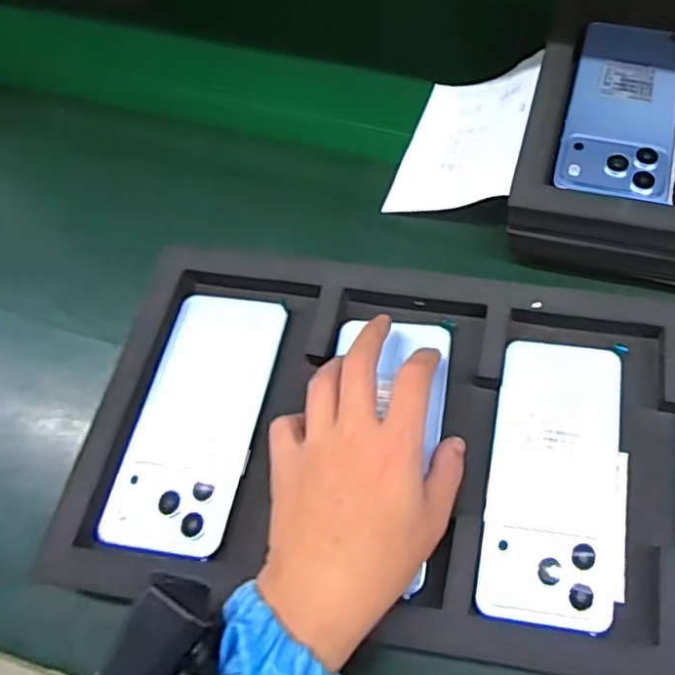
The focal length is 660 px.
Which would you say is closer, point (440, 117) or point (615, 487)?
point (615, 487)

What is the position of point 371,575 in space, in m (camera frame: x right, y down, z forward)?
(0.021, 0.113, 0.337)

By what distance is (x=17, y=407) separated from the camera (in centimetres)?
50.3

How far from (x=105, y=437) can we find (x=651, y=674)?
336 millimetres

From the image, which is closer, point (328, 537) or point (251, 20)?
point (328, 537)

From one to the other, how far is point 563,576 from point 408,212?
262 millimetres

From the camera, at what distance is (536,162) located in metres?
0.393

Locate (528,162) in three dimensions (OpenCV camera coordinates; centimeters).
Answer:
(12.2, -11.2, 39.3)

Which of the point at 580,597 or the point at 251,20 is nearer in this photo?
the point at 580,597

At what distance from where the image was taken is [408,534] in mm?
345

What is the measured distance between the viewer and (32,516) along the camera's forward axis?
18.52 inches

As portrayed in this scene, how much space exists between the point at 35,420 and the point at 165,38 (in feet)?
1.204

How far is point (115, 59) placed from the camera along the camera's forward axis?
25.23 inches

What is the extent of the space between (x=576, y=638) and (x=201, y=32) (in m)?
0.598

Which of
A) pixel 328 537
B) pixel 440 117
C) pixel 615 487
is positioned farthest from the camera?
pixel 440 117

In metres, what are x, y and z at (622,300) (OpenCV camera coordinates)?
(0.195, -0.025, 0.417)

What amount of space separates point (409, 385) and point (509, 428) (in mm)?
76

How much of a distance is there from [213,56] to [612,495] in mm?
536

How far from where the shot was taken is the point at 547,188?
385 millimetres

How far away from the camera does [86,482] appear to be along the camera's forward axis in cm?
43.8

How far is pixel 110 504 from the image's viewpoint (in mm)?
435

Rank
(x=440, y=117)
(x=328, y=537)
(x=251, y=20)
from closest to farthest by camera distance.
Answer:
1. (x=328, y=537)
2. (x=440, y=117)
3. (x=251, y=20)

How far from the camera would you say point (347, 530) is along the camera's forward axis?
13.29 inches
